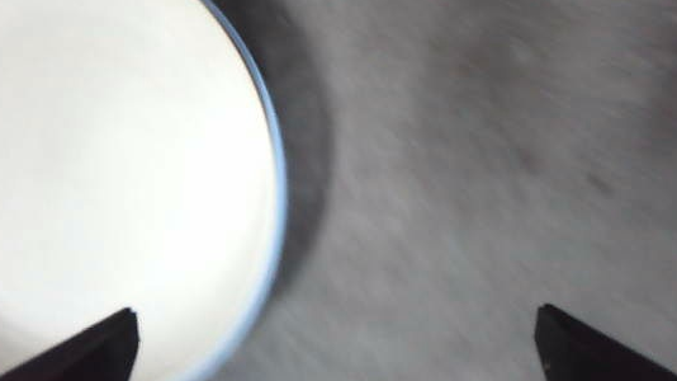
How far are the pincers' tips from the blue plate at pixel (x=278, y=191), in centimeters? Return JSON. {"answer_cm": 10.4}
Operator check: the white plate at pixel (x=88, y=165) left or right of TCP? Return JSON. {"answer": "left"}
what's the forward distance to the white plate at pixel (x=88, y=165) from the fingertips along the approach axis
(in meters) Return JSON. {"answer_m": 0.133}
